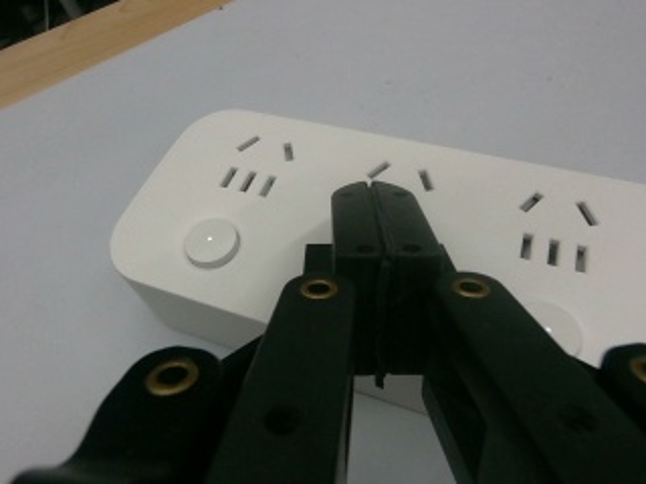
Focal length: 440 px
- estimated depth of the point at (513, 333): 65 mm
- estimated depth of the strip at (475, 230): 112 mm
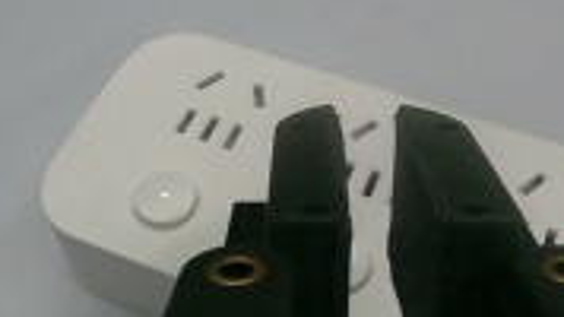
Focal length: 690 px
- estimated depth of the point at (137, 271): 155 mm
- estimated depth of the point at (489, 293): 83 mm
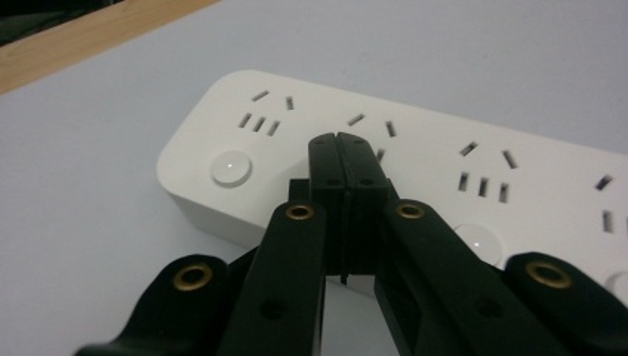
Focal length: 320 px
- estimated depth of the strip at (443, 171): 111 mm
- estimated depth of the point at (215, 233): 134 mm
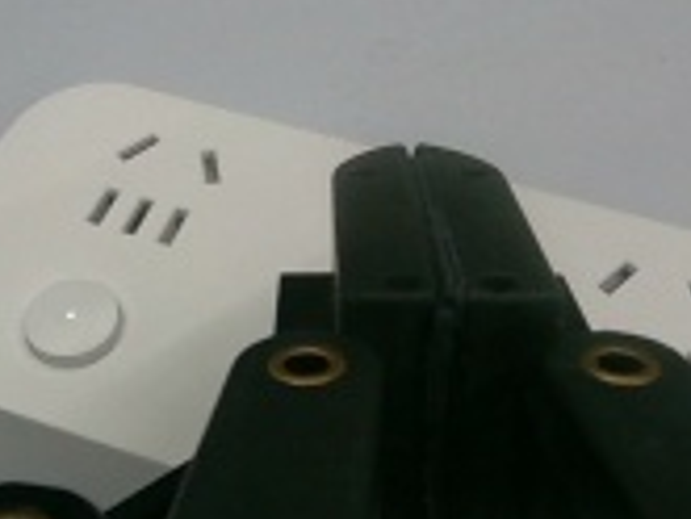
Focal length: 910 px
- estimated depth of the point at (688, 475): 65 mm
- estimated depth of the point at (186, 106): 168 mm
